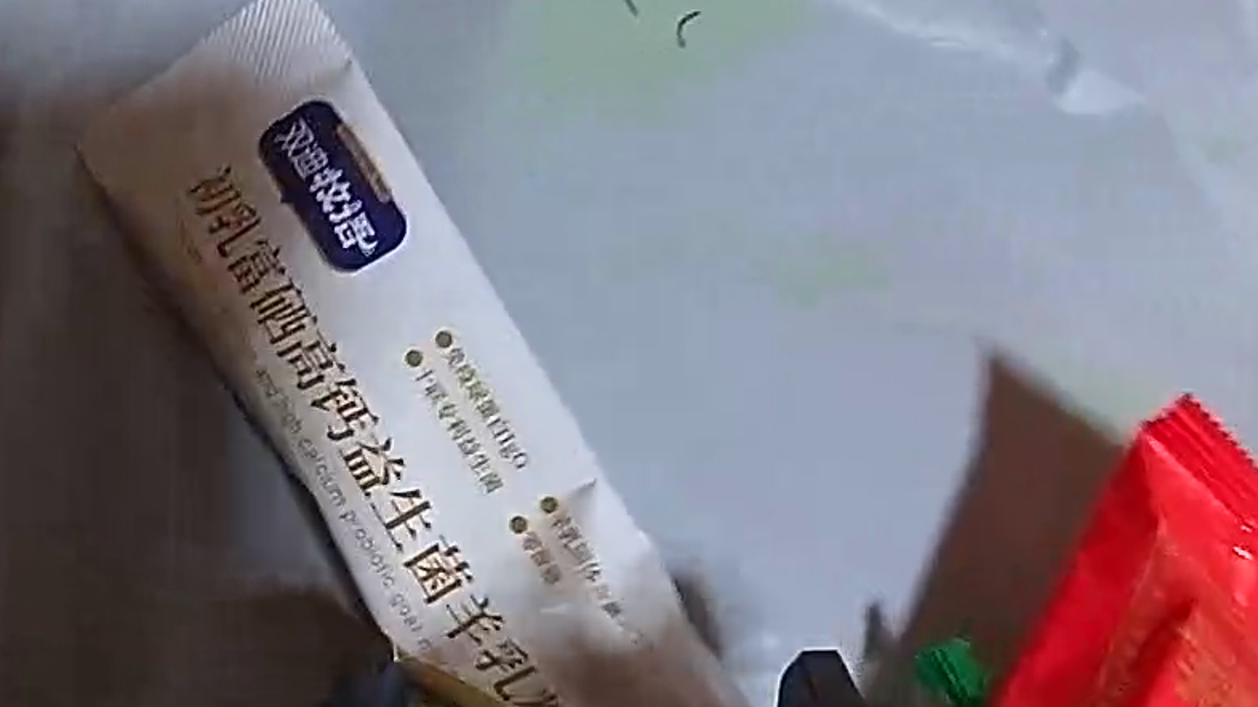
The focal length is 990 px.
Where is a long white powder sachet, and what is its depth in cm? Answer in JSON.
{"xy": [389, 397], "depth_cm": 13.4}
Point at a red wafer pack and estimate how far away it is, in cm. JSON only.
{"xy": [1157, 669], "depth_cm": 12.3}
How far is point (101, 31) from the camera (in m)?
0.141
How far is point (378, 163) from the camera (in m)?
0.142
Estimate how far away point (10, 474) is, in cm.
12.8
